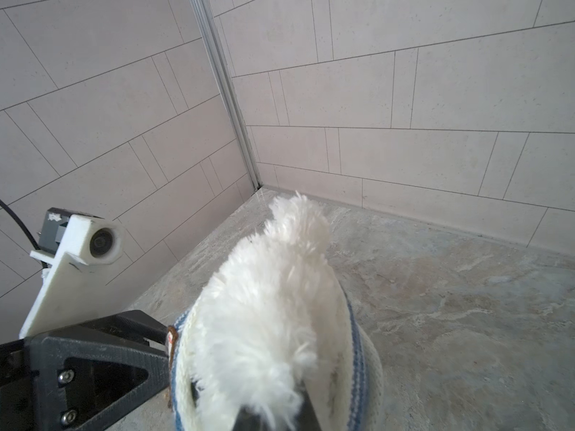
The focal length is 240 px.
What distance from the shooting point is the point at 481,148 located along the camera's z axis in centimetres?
47.3

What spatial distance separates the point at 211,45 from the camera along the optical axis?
681 millimetres

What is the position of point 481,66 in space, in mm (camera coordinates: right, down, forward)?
(300, -216, 418)

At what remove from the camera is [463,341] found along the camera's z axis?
0.386 m

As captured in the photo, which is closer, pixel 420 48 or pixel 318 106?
pixel 420 48

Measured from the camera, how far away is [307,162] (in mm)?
737

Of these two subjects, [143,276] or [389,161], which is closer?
[389,161]

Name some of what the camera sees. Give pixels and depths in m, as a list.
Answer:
- fur (266, 299): 0.077 m

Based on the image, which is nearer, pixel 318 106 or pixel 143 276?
pixel 318 106

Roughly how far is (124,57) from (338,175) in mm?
581

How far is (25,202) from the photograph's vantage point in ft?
1.501

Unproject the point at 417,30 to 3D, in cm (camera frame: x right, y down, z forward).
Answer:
(21.3, -28.5, 44.0)

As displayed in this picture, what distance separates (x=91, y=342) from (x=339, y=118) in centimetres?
59.9

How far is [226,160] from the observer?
81.4 cm

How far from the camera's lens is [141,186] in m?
0.624

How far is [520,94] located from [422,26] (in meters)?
0.181

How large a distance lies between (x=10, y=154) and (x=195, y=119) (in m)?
0.401

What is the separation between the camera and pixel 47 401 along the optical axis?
12.4 cm
